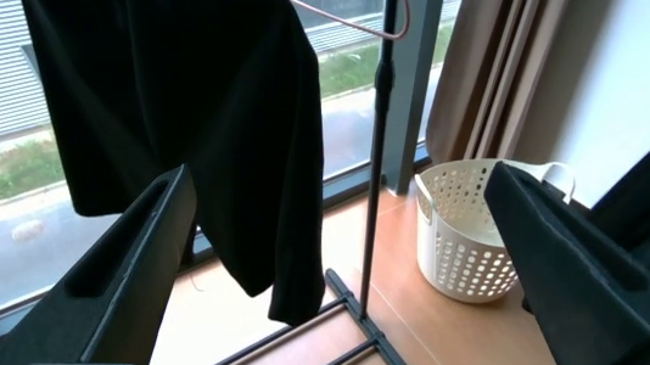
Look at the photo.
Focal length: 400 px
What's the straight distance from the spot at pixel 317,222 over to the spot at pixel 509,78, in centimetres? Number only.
106.6
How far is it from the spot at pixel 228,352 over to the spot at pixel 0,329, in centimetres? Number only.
71.5
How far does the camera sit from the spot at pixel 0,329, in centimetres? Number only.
117.4
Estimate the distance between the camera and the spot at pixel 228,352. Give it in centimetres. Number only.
116.6
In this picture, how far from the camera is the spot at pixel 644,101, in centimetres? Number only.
119.9
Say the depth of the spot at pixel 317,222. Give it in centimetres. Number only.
53.8
